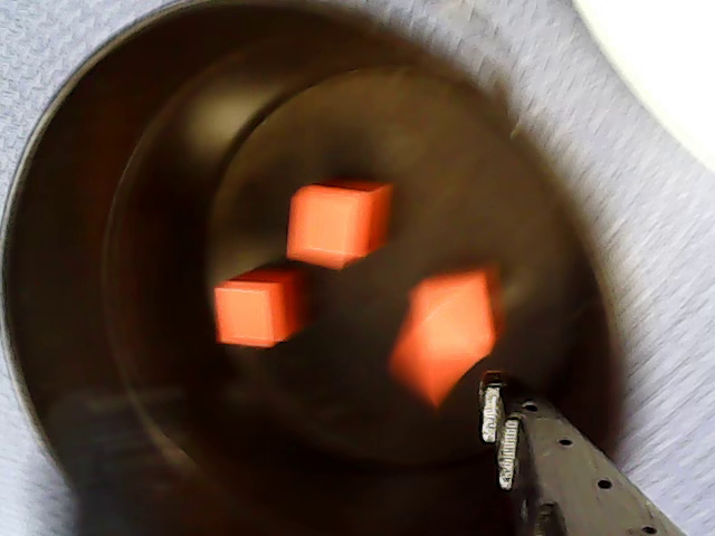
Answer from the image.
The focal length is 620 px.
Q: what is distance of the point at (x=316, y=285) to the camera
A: 218 mm.
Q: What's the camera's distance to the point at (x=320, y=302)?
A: 218 mm.
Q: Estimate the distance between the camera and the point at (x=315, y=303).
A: 219 mm.
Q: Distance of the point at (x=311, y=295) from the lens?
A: 219 mm.
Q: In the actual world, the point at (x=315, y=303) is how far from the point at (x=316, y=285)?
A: 7 mm.
